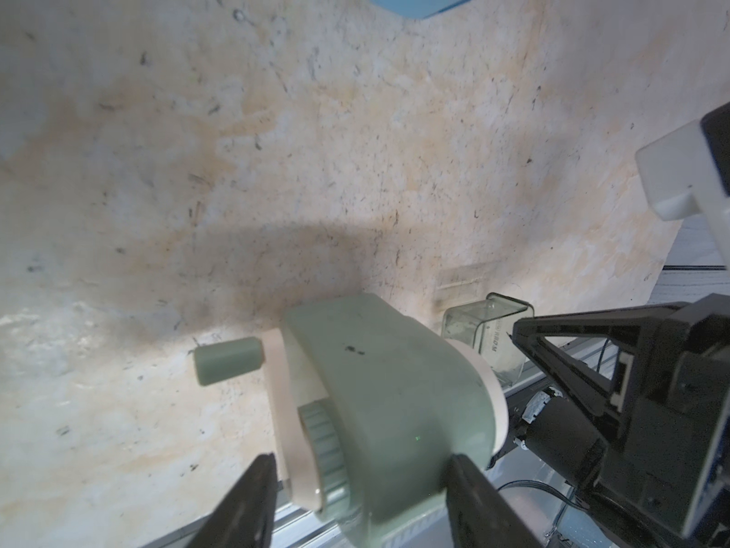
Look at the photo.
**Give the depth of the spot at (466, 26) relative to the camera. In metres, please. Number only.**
0.145

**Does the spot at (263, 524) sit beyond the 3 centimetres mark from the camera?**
yes

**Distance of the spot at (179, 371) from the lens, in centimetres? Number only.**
11.8

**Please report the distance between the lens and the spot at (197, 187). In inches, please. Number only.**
4.0

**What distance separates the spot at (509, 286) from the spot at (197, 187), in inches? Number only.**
8.8

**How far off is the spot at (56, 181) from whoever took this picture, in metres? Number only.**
0.082

